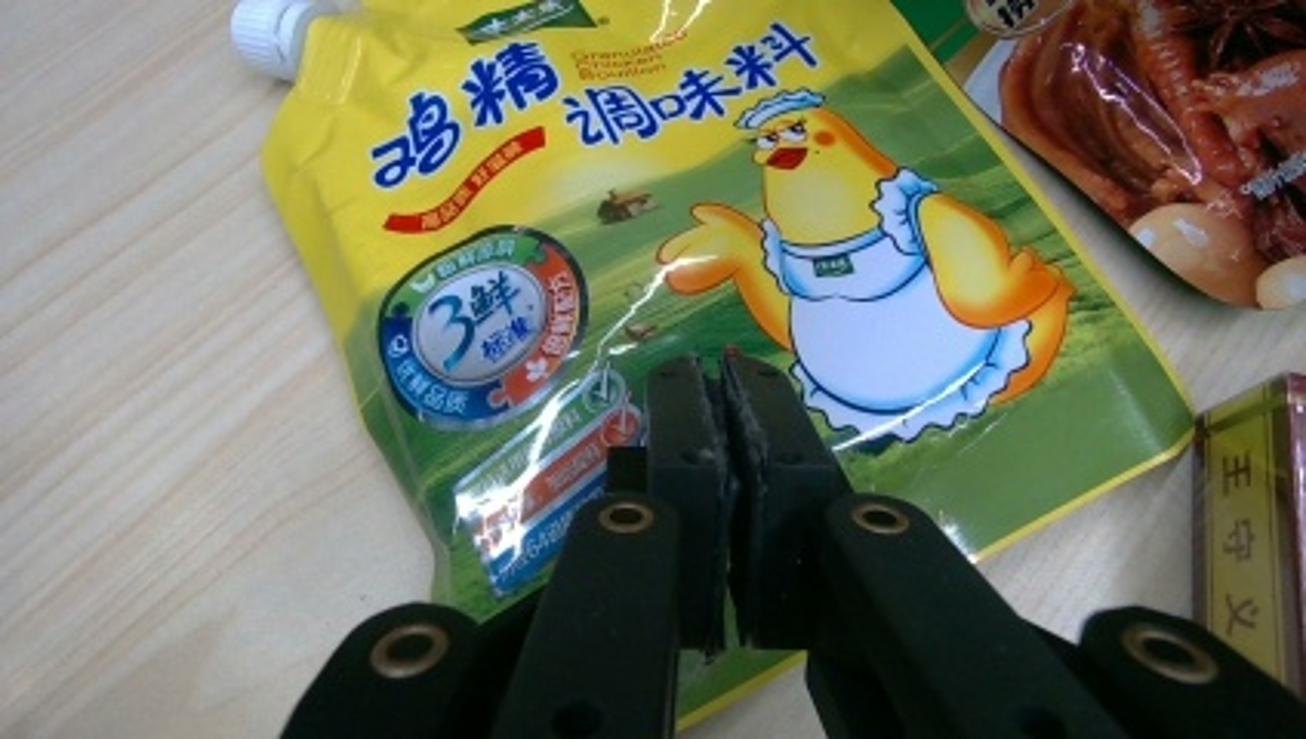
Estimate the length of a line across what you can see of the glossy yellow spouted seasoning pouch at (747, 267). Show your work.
Actual span ≈ 15.1 cm
Edges: (332, 322), (1059, 227)
Span in the image = √((1059 - 332)² + (322 - 227)²) = 733 px
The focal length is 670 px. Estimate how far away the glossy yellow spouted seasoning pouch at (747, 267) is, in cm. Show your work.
Depth = focal length × actual span / span in the image = 670 × 15.1 / 733 = 13.8 cm
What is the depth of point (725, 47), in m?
0.155
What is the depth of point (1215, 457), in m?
0.116
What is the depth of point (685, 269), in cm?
12.3
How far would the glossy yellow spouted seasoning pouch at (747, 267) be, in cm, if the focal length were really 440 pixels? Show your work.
Depth = focal length × actual span / span in the image = 440 × 15.1 / 733 = 9.1 cm
